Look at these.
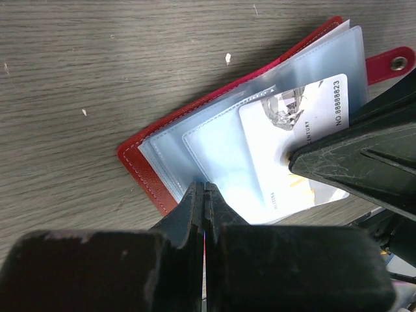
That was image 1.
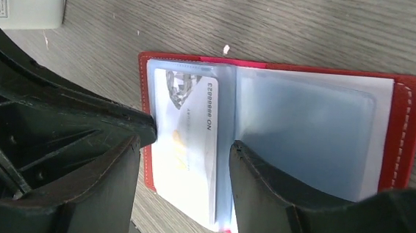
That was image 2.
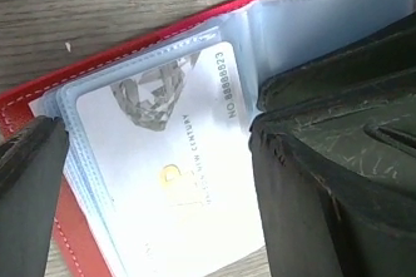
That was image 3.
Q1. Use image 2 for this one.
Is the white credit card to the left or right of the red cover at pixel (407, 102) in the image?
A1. left

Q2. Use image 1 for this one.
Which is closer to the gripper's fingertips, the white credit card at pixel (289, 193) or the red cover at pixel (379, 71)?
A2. white credit card

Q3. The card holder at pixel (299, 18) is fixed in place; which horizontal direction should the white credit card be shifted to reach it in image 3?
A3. right

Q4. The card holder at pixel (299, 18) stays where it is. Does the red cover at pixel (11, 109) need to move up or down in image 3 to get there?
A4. up

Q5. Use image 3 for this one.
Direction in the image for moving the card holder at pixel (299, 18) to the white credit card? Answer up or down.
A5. down

